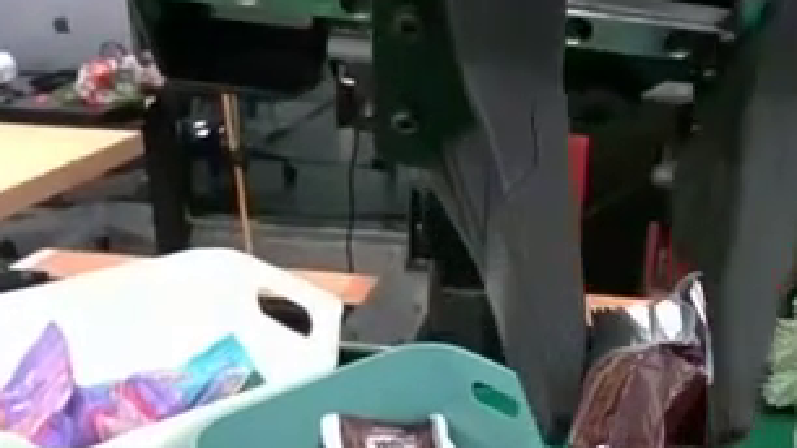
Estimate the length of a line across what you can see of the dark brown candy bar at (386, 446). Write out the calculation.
Physical size ≈ 6.7 cm
Endpoints: (324, 446), (454, 446)
Size in the image = 454 − 324 = 130 px
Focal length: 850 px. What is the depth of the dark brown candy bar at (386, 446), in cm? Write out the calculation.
Distance = focal length × physical size / size in the image = 850 × 6.7 / 130 = 43.8 cm
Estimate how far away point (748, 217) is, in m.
0.13
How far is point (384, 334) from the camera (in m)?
0.55
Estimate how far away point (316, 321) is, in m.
0.46
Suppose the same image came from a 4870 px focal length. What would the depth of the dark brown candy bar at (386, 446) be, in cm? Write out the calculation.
Distance = focal length × physical size / size in the image = 4870 × 6.7 / 130 = 251.0 cm
